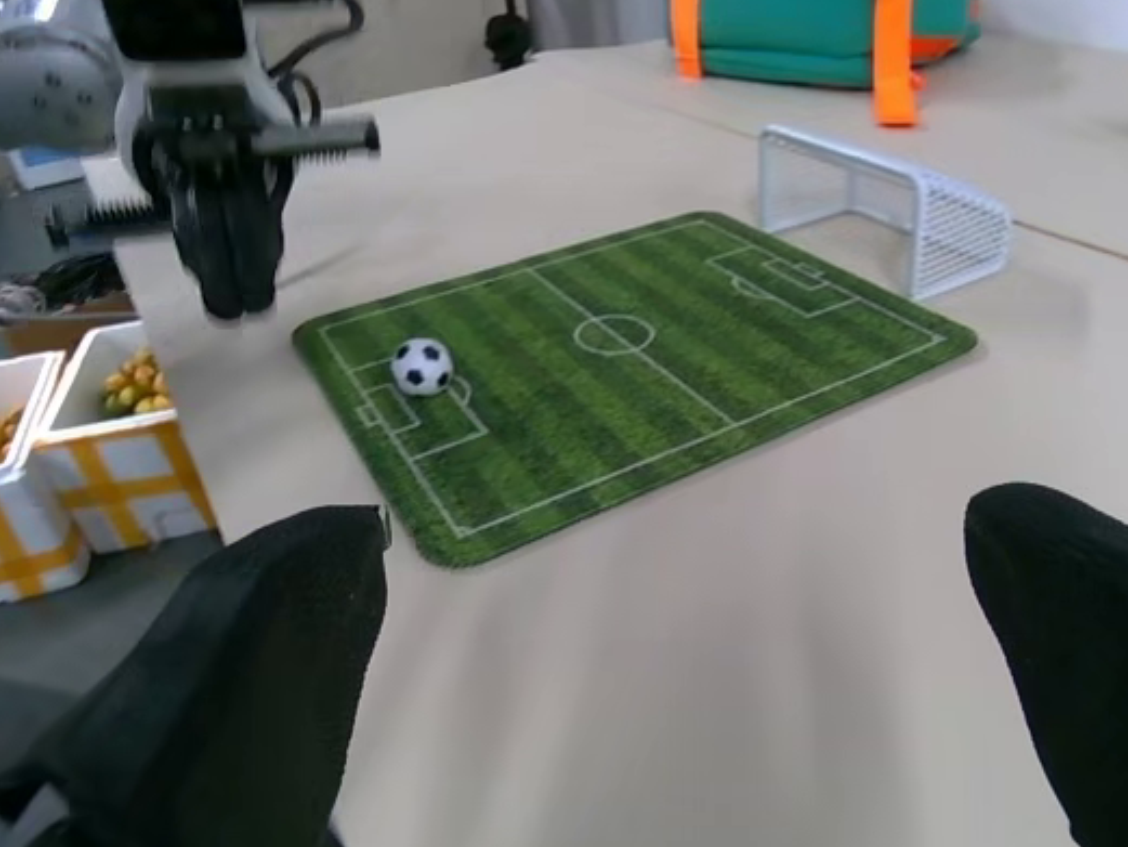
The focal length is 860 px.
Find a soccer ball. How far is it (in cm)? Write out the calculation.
Pixel: (421, 360)
Endpoints: (392, 367), (451, 367)
Size in the image = 451 - 392 = 59 px
Actual size: about 2.2 cm
Distance from the camera = focal length * actual size / size in the image = 860 * 2.2 / 59 = 32.1 cm
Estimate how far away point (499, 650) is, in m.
0.226
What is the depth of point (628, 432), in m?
0.303
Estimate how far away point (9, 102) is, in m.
0.363
